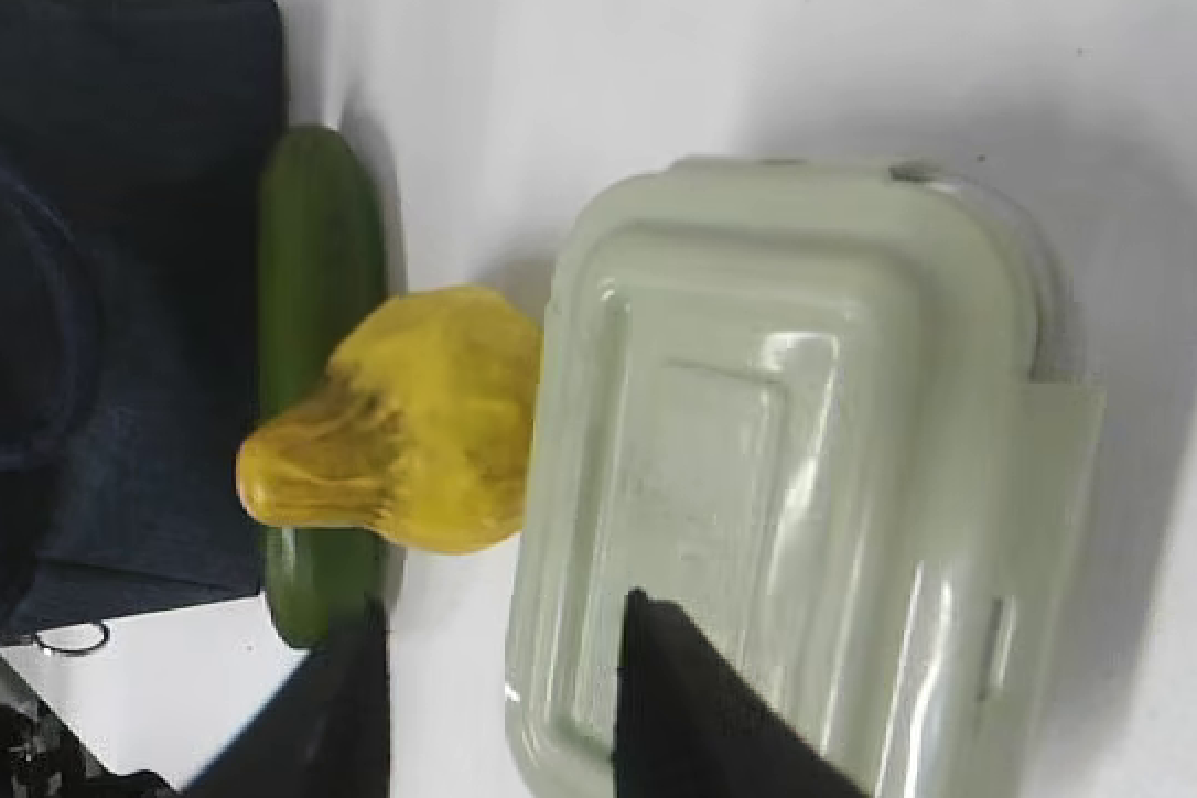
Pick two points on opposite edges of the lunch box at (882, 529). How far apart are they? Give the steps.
Actual size ≈ 10.5 cm
Opposite edges: (529, 486), (1074, 553)
Apparent size = √((1074 - 529)² + (553 - 486)²) = 549 px
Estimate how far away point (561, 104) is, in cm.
30.6
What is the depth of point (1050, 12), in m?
0.209
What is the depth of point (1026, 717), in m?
0.179
